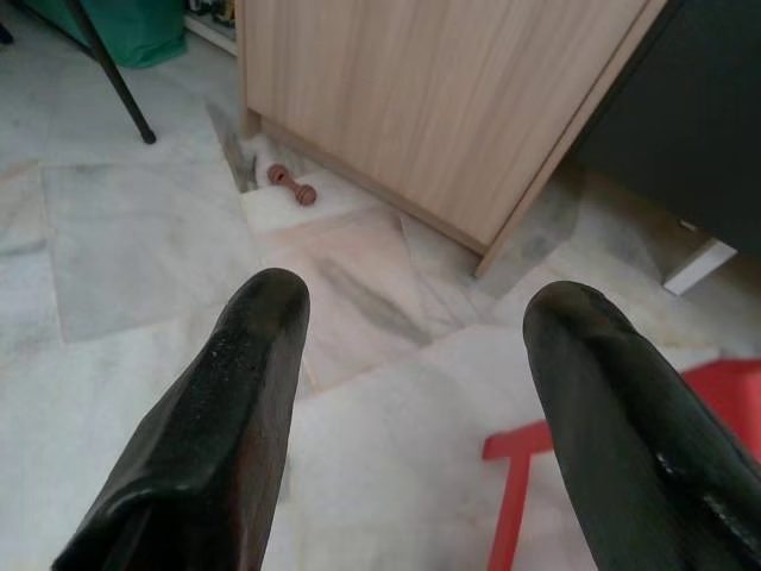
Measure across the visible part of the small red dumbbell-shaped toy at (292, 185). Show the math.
Real span ≈ 11.0 cm
Endpoints: (270, 168), (313, 201)
Span in the image = √((313 - 270)² + (201 - 168)²) = 54 px
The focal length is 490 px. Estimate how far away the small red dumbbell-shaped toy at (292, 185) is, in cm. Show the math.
Depth = focal length · real span / span in the image = 490 · 11.0 / 54 = 99.8 cm
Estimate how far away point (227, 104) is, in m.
1.045
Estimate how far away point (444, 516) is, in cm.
67.8
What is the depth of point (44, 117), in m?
0.920
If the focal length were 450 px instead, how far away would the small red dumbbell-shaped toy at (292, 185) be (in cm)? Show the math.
Depth = focal length · real span / span in the image = 450 · 11.0 / 54 = 91.7 cm
